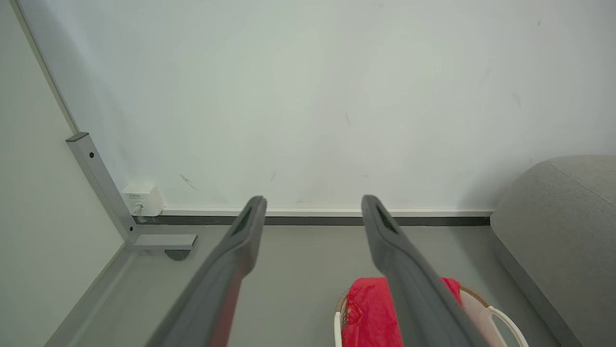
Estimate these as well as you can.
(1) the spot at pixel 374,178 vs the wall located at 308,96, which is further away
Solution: spot at pixel 374,178
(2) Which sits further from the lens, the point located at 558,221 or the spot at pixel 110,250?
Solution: spot at pixel 110,250
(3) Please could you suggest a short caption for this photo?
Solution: Gripper above a basket with red material
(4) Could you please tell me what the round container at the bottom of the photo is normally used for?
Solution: It is normally used for holding or carrying things.
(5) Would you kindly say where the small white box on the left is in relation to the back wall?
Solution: It is against the back wall, low down near the floor.
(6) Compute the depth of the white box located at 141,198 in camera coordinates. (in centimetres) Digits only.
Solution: 69.1
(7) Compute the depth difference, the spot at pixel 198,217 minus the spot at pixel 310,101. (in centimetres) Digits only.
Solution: 19.4
